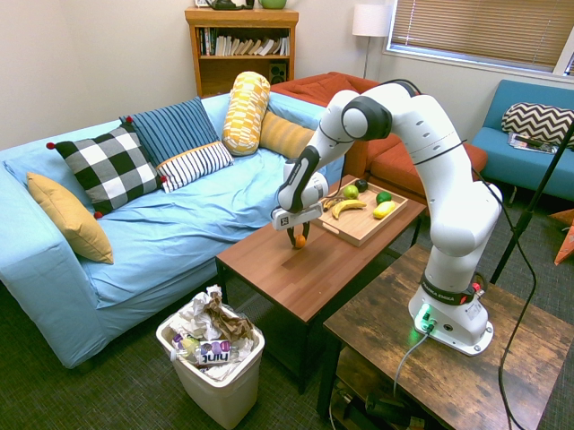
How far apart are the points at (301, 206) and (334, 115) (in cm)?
30.5
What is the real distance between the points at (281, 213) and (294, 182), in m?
0.220
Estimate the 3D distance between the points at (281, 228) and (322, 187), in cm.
24.0
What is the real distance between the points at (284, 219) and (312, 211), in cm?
11.4
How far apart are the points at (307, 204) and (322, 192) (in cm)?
7.2
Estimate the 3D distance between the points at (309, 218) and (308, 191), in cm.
23.1
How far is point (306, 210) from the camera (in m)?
1.316
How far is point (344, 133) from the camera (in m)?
0.949
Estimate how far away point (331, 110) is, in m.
0.948
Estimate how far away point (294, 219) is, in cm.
130.5
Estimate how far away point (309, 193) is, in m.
1.125
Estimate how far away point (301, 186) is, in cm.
106.2
